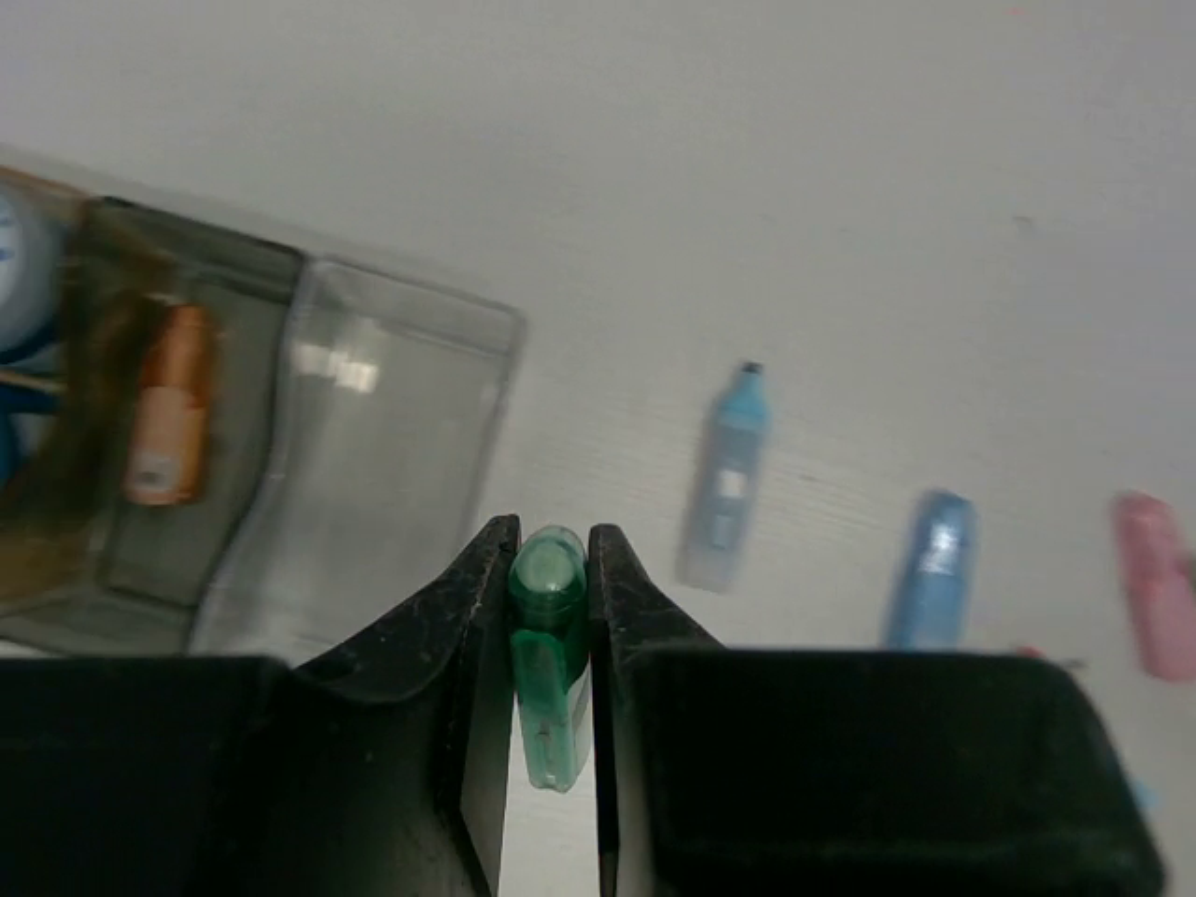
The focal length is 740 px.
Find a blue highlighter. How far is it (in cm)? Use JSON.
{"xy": [927, 617], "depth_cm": 33.4}
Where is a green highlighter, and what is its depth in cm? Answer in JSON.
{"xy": [550, 615], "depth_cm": 11.4}
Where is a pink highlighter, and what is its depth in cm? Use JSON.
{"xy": [1155, 574], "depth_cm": 34.5}
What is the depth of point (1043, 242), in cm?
35.3
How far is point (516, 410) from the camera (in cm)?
32.9
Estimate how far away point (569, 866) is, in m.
0.32
